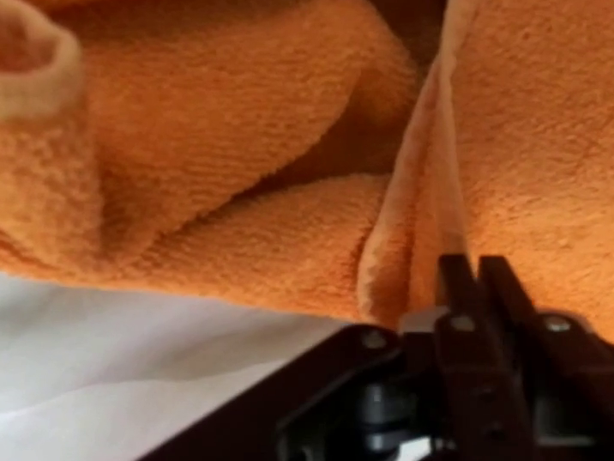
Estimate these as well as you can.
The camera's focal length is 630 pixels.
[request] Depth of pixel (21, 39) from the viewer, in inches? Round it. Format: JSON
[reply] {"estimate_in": 4}
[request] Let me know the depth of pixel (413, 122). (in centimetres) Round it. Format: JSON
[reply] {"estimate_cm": 16}
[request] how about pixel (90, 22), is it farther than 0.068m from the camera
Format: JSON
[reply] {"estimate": true}
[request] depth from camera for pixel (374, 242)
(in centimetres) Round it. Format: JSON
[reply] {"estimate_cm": 16}
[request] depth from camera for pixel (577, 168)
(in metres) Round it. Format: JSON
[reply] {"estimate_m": 0.16}
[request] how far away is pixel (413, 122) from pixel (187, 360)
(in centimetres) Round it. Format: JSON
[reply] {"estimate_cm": 9}
